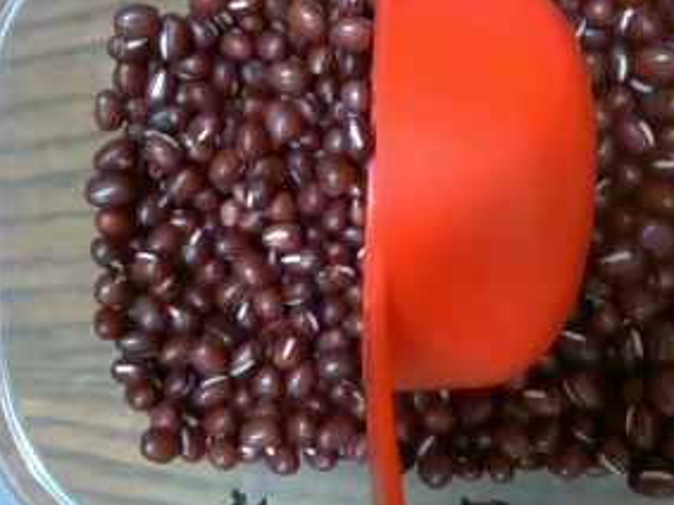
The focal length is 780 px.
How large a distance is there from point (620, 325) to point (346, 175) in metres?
0.05

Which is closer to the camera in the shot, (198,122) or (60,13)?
(198,122)

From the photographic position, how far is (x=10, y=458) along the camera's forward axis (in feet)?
0.65

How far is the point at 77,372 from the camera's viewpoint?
193mm

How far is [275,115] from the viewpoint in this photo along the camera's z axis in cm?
13.8

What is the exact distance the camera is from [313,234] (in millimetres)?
142

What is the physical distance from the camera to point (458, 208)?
0.09 metres

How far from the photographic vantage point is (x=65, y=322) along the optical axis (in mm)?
193

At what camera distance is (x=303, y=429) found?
0.14 meters

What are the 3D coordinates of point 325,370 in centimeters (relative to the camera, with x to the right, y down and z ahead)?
(-0.2, 2.2, 14.2)

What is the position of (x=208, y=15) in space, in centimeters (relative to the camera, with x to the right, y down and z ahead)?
(-2.2, -4.2, 13.8)

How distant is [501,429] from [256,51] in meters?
0.08

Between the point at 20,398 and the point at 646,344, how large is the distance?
0.493 feet

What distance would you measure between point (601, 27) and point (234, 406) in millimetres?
92

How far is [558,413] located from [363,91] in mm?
64

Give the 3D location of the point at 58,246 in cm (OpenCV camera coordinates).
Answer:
(-6.8, -0.1, 19.3)

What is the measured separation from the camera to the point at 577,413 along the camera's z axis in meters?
0.13

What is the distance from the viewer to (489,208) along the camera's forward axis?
0.285 feet

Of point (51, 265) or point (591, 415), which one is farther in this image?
point (51, 265)

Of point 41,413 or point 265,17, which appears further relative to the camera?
point 41,413
